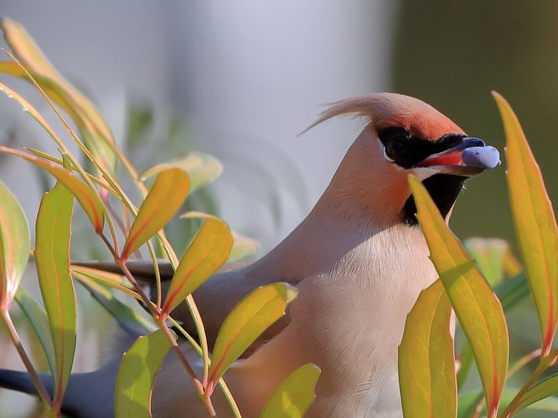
depth reading for the orange-tinted leaf at (533, 225): 32.1 centimetres
true length of the orange-tinted leaf at (533, 225): 5.9 centimetres
